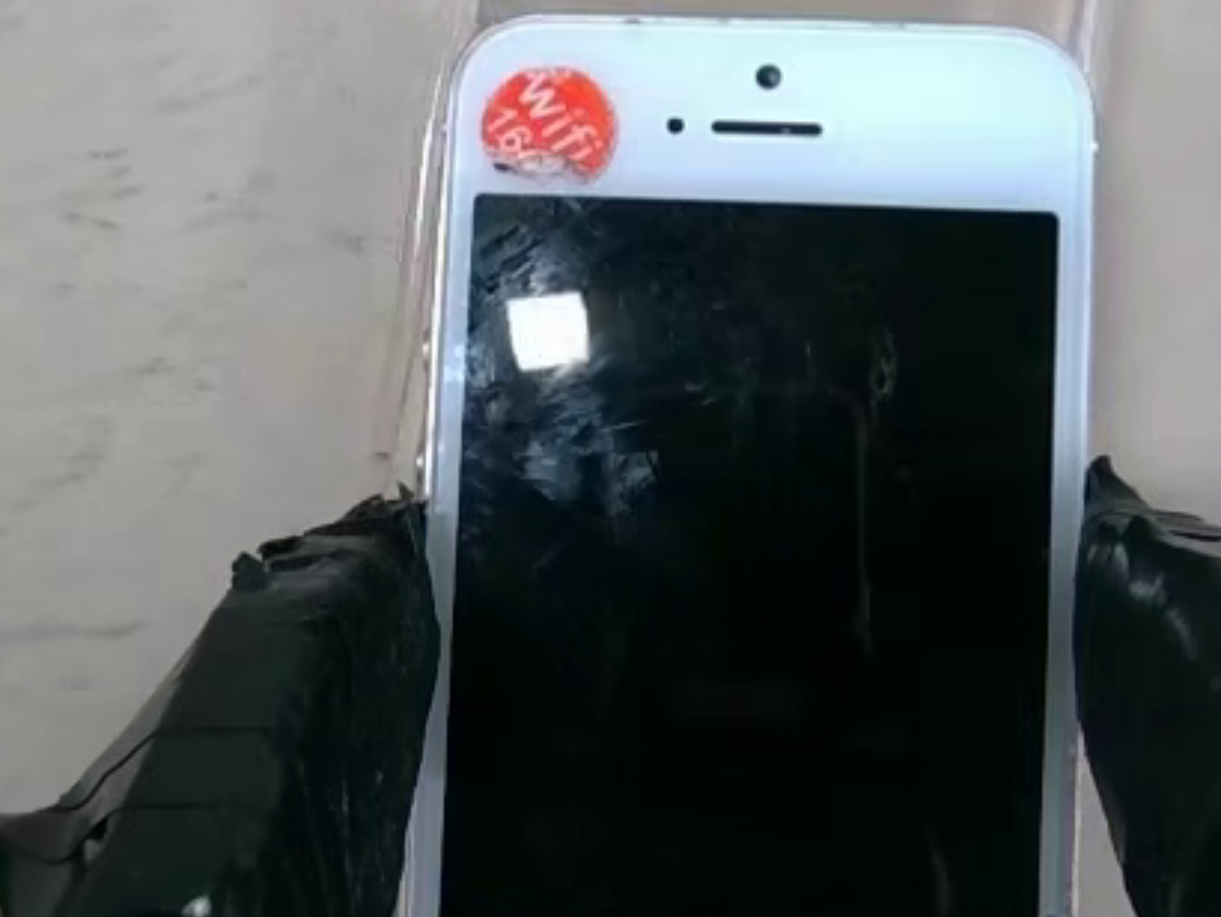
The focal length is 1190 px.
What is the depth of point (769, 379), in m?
0.096
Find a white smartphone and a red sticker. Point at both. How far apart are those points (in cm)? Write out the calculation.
White smartphone: pixel (740, 876), depth ≈ 9.4 cm
Red sticker: pixel (549, 117), depth ≈ 9.8 cm
Difference in the image plane ≈ 6.3 cm
Depth difference = 9.8 − 9.4 = 0.4 cm
Straight-line distance = √(difference in the image plane² + depth difference²) = √(6.3² + 0.4²) = 6.3 cm
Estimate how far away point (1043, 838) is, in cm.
9.4
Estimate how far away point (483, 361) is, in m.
0.098
